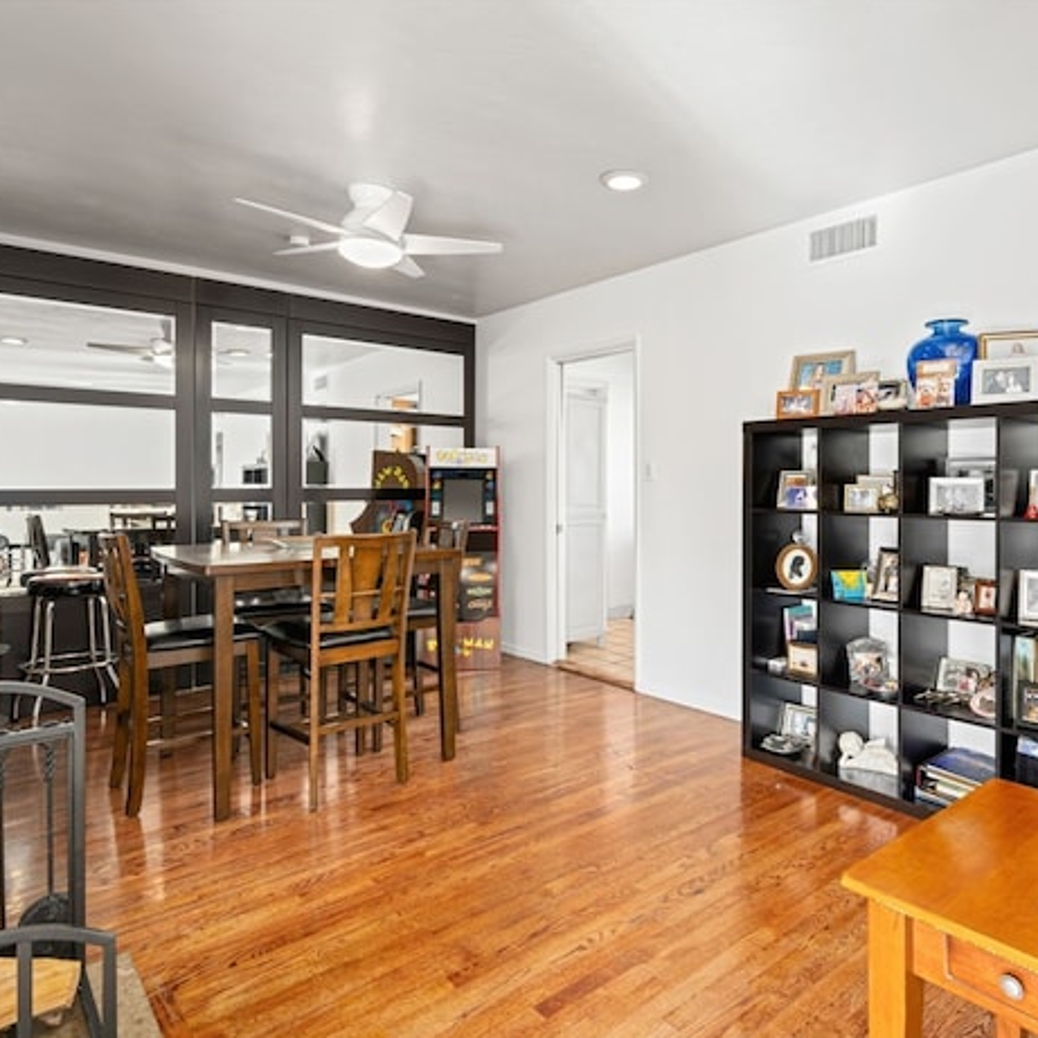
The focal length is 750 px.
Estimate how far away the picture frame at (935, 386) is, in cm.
280.5
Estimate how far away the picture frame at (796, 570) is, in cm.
334.2
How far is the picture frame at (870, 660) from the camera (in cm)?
314.6
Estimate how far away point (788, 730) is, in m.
3.414
